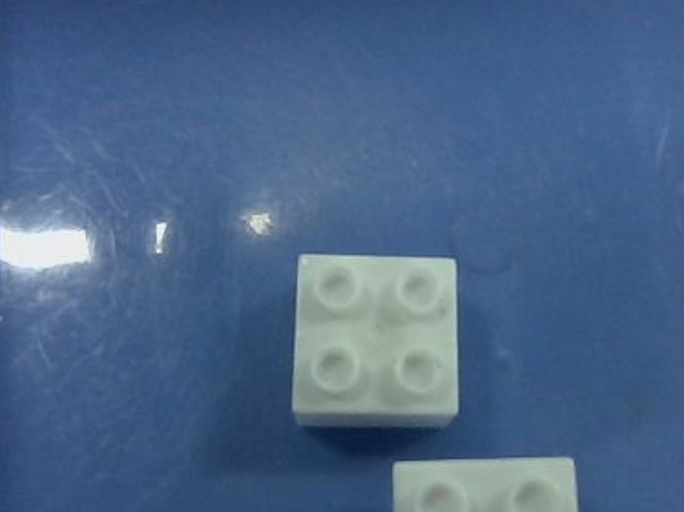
Tell me how far into the scene the tray floor located at column 657, row 117 sits, measured from the camera. Report lengths in centimetres. Tell me briefly.
20.4 cm from the camera.
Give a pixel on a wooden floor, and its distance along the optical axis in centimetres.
I don't see the wooden floor anywhere in the frame.
